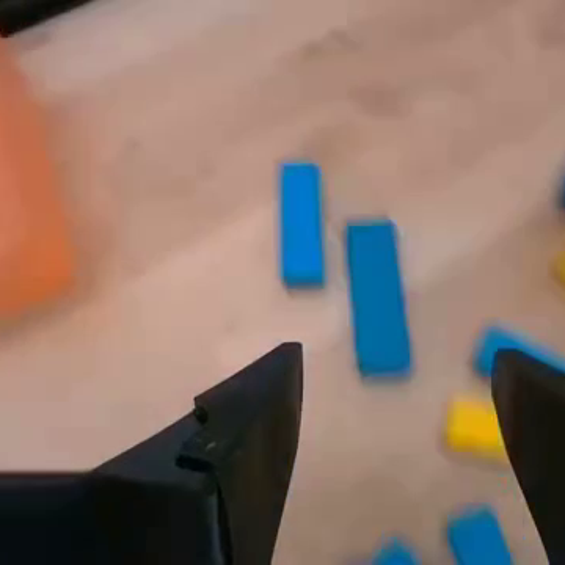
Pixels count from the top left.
Depth-wise, along the approach, the blue block seen at (x=380, y=328) lies in front of the fingers by 16.2 cm.
